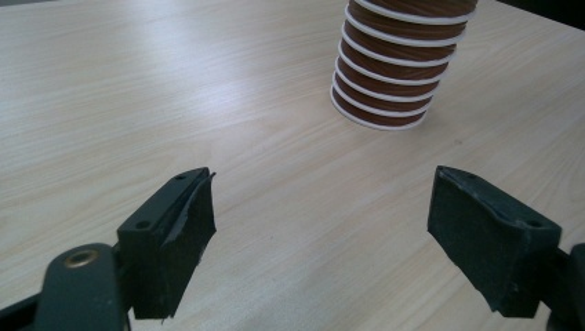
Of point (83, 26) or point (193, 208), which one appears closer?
point (193, 208)

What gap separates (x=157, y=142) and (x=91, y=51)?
0.166 m

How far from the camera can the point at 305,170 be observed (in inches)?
8.34

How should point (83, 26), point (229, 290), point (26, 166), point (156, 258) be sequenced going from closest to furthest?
point (156, 258)
point (229, 290)
point (26, 166)
point (83, 26)

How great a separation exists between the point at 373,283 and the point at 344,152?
0.099 m

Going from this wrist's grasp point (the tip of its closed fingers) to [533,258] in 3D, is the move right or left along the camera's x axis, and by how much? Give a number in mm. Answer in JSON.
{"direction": "right", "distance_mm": 43}

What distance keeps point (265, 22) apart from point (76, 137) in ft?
0.849

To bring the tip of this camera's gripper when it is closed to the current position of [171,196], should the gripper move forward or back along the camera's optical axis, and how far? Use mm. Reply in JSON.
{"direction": "back", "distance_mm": 37}

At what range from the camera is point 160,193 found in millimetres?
78

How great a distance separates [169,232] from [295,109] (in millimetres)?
204

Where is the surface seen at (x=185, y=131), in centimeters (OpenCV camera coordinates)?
(-8.3, -2.6, 23.0)

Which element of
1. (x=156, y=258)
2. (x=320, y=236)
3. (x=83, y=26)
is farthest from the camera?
(x=83, y=26)

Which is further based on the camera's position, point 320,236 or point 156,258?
point 320,236

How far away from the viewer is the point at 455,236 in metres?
0.086

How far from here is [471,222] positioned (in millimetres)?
79

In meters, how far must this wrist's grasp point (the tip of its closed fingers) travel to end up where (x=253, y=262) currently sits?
0.074

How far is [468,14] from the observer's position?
19.0 cm

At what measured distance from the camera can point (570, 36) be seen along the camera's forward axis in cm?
41.7

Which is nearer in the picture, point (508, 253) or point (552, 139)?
point (508, 253)

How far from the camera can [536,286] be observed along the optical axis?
6.7 centimetres

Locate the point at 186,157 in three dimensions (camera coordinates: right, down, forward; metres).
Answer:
(-0.075, -0.006, 0.212)

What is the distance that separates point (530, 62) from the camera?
0.354 metres

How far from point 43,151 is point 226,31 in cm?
23.3

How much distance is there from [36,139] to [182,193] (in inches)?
8.16

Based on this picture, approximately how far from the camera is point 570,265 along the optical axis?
61 mm

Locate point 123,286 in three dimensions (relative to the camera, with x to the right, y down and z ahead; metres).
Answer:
(-0.037, 0.026, 0.064)

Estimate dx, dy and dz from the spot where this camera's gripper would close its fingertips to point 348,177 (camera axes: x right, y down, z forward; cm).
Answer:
(2.9, 0.1, 9.7)
